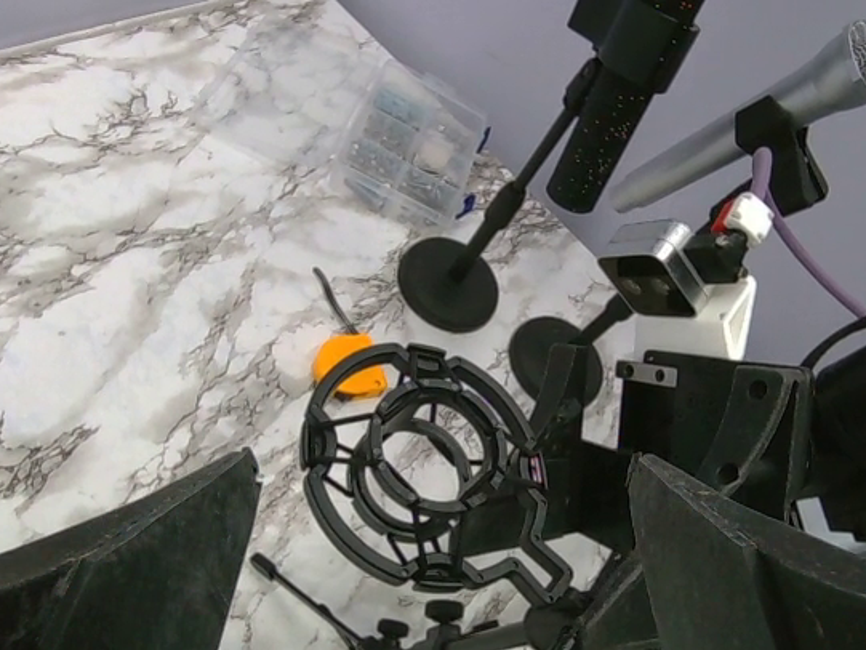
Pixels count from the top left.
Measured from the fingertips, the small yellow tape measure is 400 mm away.
